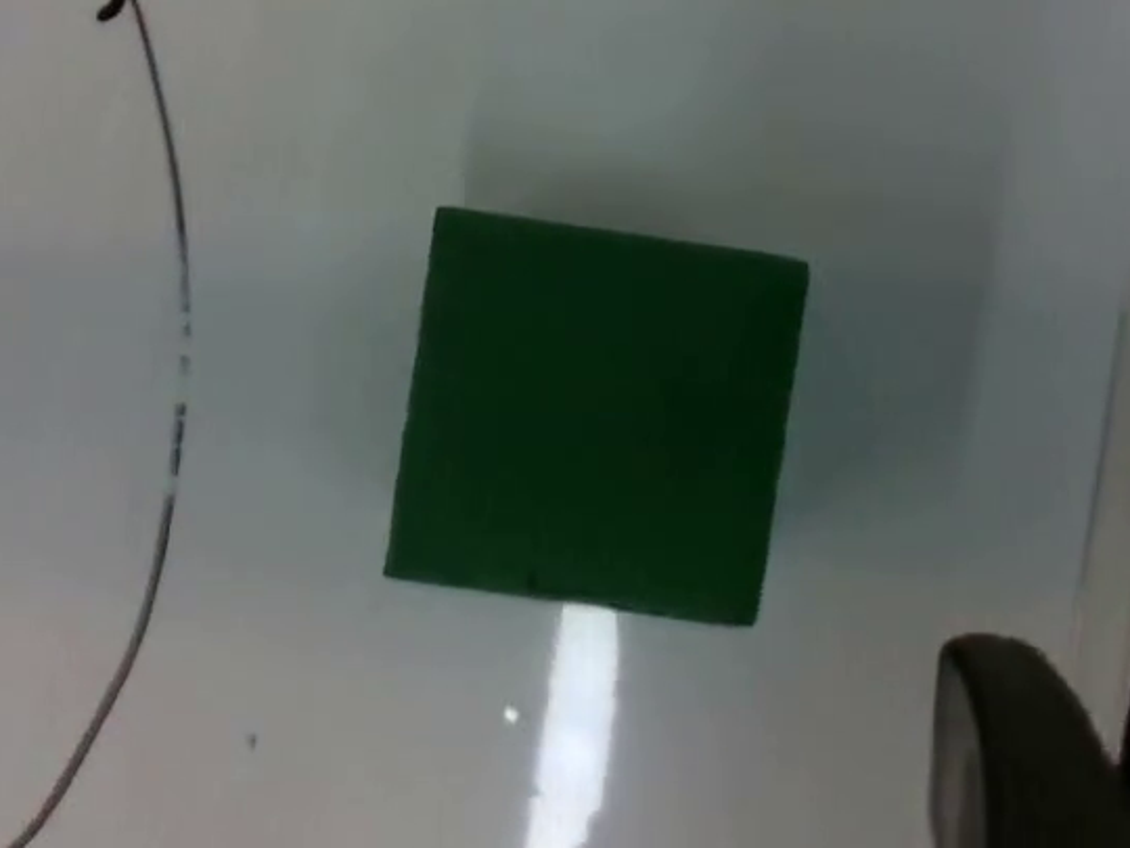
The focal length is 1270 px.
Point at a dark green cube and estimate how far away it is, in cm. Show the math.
Pixel: (605, 375)
Opposite edges: (412, 391), (782, 445)
Size in pixels = sqrt((782 - 412)^2 + (445 - 391)^2) = 374 px
Actual size ≈ 4.9 cm
Depth = focal length * actual size / size in pixels = 1270 * 4.9 / 374 = 16.6 cm
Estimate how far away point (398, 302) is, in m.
0.218
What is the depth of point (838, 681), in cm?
21.7
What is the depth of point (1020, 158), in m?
0.216
